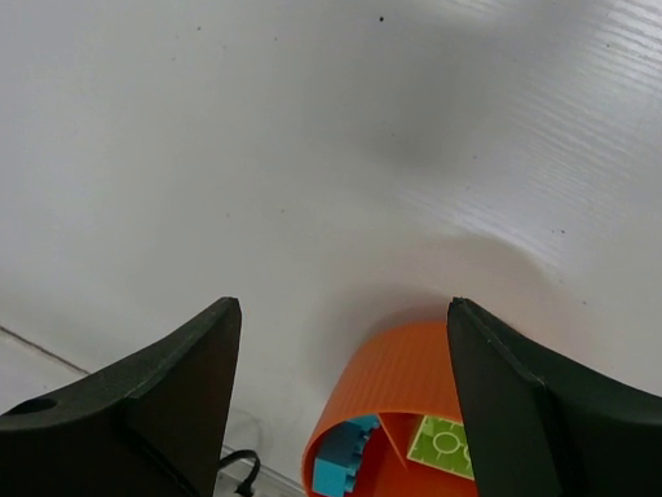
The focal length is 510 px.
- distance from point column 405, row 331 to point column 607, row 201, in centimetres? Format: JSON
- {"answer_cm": 13.5}
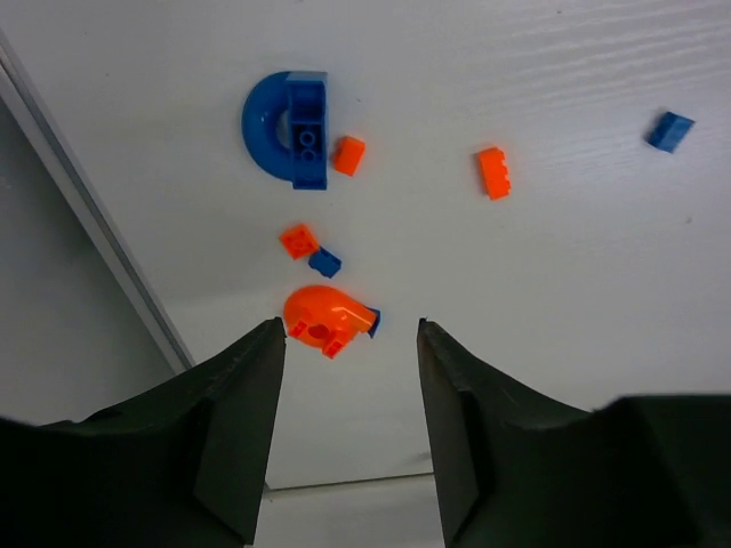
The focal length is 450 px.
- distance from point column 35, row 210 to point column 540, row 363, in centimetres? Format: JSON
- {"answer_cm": 33.2}
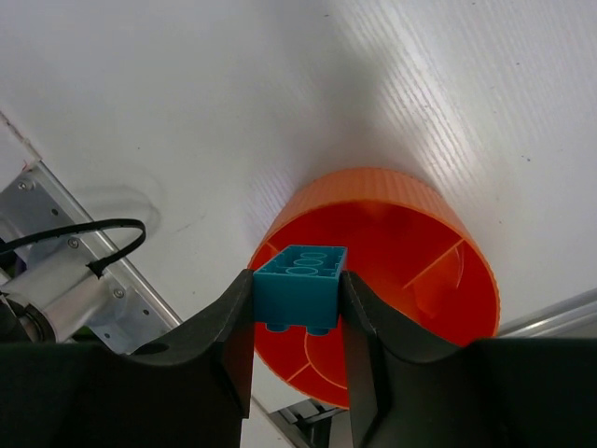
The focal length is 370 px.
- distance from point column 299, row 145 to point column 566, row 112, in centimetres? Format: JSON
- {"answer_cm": 17.9}
